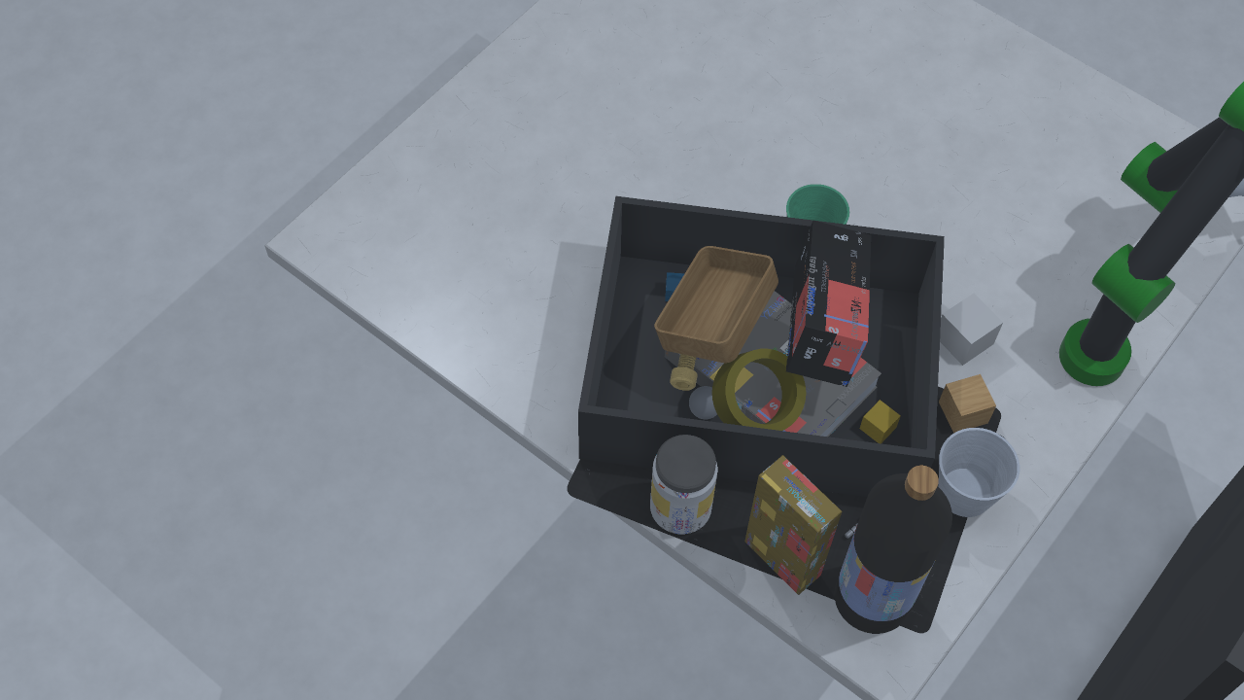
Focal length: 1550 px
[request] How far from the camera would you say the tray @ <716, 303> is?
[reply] 1.9 meters
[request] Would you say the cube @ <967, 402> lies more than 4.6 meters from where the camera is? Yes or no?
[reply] no
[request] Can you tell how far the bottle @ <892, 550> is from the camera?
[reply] 1.5 meters
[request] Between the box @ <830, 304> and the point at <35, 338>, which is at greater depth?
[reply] the point at <35, 338>
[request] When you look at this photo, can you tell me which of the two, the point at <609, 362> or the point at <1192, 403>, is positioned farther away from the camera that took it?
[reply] the point at <1192, 403>
